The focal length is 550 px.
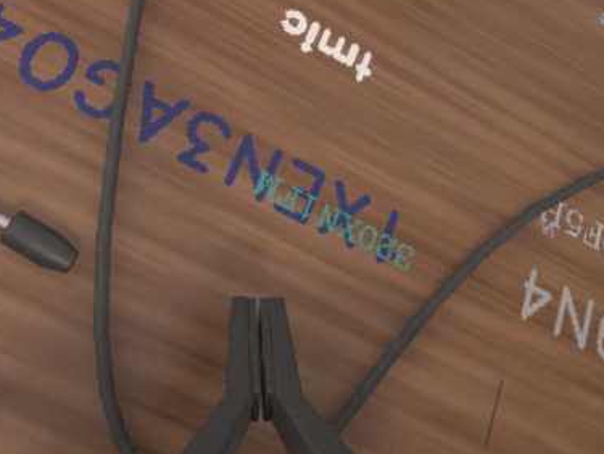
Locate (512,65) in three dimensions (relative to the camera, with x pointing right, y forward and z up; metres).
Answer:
(0.084, 0.237, 0.066)

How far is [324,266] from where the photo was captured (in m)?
0.187

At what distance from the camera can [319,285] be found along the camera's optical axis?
0.185 metres

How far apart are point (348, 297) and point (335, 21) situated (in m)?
0.103

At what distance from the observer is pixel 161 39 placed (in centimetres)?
18.1

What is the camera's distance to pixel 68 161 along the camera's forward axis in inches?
6.33

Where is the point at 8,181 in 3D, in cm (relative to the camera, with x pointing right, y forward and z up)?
(-8.7, 15.3, 1.4)

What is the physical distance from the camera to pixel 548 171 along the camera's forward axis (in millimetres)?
232

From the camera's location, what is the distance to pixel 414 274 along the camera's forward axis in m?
0.199

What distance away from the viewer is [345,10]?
211mm

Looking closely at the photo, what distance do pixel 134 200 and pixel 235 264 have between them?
0.038 metres

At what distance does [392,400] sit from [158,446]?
0.251ft

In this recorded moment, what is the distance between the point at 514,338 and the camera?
20.9 centimetres
